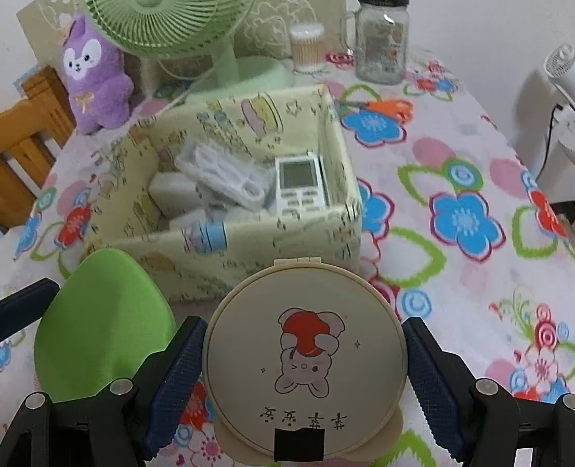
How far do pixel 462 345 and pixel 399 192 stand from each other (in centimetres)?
16.4

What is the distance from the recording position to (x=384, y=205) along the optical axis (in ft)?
0.998

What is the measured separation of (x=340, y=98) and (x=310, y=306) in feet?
1.265

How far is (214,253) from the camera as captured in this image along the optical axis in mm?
202

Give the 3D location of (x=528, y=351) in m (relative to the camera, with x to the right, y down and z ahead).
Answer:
(0.201, 0.099, 0.199)

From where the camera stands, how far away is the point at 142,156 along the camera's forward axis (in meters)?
0.290

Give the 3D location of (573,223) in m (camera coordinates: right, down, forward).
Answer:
(1.231, -0.049, 0.973)

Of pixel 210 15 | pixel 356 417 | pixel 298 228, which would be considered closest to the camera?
pixel 356 417

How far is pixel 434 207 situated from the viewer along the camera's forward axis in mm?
294

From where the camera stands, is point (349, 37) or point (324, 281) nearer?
point (324, 281)

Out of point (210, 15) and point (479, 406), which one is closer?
point (479, 406)

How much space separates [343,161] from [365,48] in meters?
0.292

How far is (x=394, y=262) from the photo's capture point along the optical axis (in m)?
0.267

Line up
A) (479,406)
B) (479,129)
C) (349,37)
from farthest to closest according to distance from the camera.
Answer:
(349,37) → (479,129) → (479,406)

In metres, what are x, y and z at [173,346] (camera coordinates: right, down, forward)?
(-0.037, 0.036, 0.094)

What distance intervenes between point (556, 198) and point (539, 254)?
1.119 metres

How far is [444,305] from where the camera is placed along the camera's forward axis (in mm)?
238

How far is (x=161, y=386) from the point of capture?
0.076 m

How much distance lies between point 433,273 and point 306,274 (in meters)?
0.187

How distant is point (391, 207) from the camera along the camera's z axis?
0.301 m

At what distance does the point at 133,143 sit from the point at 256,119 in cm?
12.2

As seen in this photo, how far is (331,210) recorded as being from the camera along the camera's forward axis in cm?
18.5
